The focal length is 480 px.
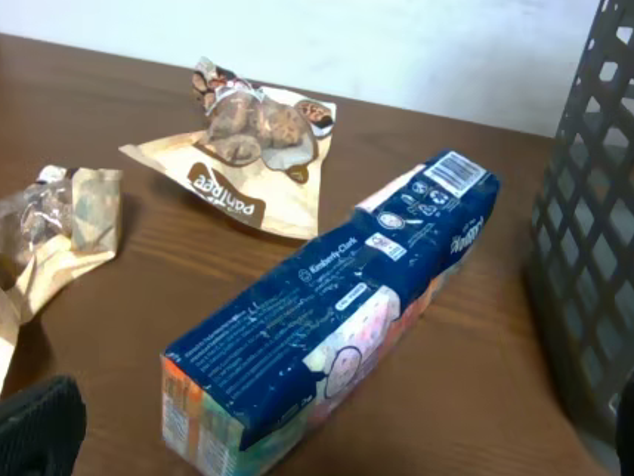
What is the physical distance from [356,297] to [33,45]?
0.617m

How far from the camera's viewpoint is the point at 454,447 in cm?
26.0

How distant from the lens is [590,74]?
0.272m

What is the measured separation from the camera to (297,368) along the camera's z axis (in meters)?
0.200

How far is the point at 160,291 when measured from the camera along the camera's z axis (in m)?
0.319

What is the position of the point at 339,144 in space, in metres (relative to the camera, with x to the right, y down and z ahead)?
(0.023, -0.100, 0.510)

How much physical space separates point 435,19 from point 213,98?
0.907 ft

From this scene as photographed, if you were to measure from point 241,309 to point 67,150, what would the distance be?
31.6 centimetres

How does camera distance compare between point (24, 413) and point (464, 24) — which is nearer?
point (24, 413)

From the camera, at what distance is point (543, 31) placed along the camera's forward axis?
53.0cm

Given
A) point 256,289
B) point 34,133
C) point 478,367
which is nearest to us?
point 256,289

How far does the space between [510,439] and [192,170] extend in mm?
283

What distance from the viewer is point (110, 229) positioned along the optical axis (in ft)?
1.045

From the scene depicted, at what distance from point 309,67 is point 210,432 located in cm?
49.9

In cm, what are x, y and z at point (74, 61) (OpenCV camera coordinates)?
(-30.6, -22.3, 59.4)

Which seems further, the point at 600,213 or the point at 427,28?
the point at 427,28

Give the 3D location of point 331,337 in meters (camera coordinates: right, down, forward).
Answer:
(0.007, 0.045, 0.217)

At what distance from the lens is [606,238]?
9.59 inches

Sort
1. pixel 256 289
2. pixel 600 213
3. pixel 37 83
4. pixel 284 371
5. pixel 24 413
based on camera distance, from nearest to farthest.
pixel 24 413
pixel 284 371
pixel 256 289
pixel 600 213
pixel 37 83

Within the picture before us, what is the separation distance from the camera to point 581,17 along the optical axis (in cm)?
51.6

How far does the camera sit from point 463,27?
54.2cm

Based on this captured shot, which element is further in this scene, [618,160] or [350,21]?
[350,21]

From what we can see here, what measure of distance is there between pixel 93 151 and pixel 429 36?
387 millimetres
